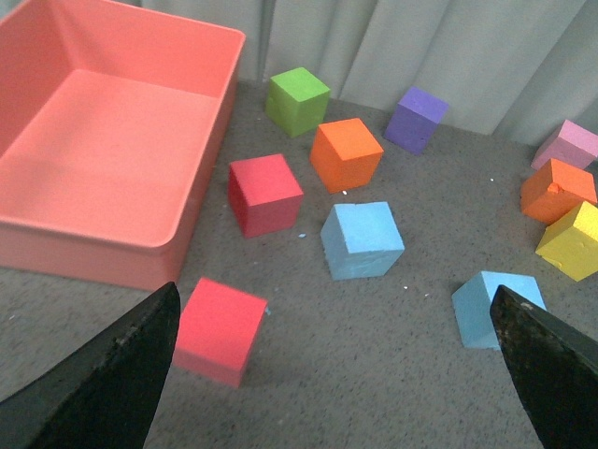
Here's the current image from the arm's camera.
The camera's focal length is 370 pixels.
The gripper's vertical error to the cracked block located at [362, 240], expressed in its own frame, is 12.4 centimeters down.
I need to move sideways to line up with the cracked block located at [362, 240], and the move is 5.2 centimeters to the right.
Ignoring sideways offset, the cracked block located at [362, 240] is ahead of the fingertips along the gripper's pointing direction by 23.1 centimeters.
